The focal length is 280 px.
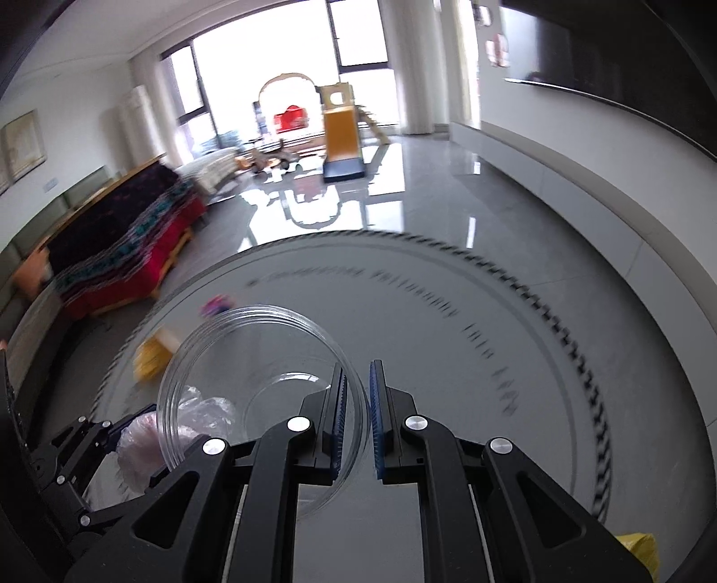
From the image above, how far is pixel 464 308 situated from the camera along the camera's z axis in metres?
0.350

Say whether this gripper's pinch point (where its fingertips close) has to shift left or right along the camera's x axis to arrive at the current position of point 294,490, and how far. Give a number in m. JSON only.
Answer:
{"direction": "left", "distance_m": 0.018}

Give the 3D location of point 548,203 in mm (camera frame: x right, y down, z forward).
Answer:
(907, -478, 1030)

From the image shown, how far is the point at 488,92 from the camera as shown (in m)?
1.527

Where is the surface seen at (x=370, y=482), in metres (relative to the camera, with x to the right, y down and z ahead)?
(0.011, 0.166, 0.217)

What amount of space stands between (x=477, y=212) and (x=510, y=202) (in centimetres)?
29.6

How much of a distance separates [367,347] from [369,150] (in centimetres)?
278.9

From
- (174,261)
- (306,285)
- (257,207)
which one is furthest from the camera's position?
(257,207)

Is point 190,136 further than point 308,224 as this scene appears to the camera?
Yes

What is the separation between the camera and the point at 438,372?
0.954ft

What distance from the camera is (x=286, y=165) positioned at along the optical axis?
2.381 meters

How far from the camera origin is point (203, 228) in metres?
1.772

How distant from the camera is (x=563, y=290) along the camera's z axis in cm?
86.9

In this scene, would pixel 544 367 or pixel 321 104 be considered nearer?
pixel 544 367

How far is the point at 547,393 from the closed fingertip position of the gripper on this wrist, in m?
0.245

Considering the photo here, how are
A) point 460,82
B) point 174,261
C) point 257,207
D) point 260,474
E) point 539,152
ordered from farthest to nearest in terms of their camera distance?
point 460,82
point 257,207
point 174,261
point 539,152
point 260,474

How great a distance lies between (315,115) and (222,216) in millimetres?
1678

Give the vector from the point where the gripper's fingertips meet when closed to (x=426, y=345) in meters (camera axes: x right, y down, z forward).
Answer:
(0.079, 0.014, 0.191)

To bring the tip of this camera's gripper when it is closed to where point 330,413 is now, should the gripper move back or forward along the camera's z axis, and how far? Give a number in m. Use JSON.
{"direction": "back", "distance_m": 0.042}

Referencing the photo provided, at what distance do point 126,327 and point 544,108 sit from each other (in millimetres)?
2668

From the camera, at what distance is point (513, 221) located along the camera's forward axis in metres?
1.263

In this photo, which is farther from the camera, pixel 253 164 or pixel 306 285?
pixel 253 164

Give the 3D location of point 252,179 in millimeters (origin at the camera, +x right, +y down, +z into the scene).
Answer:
(-1088, -1263, 2473)

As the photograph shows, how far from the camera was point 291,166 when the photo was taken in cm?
247.0

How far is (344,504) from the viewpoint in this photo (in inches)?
7.99

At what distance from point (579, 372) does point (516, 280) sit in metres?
0.174

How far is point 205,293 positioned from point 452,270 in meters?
0.438
